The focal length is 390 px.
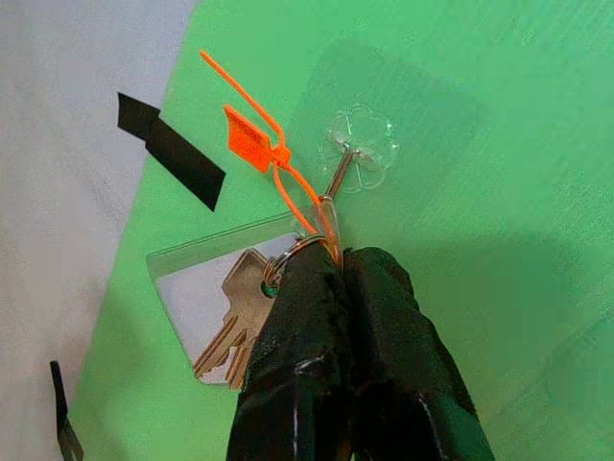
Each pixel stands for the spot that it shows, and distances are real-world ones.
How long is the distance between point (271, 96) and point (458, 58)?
6.0cm

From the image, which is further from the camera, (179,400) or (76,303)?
(76,303)

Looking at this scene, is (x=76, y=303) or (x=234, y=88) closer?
(x=234, y=88)

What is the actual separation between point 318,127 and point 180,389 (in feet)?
0.44

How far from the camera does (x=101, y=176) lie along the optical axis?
208 mm

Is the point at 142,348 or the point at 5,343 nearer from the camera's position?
the point at 142,348

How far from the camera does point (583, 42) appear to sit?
0.276ft

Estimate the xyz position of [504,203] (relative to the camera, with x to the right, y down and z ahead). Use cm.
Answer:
(4.8, -0.6, 9.5)

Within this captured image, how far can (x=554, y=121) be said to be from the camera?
88 mm

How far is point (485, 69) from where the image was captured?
0.310 feet

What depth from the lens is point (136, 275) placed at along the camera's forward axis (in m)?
0.19

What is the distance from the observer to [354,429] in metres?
0.06

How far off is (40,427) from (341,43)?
338 mm

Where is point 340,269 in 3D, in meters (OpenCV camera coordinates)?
(0.008, 0.011, 0.102)

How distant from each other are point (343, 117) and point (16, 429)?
0.37 meters

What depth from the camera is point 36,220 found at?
0.861ft

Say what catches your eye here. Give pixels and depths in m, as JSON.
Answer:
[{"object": "hook", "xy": [339, 173], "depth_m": 0.118}, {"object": "keys", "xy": [236, 322], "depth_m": 0.141}]

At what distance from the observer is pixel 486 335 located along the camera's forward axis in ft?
0.33
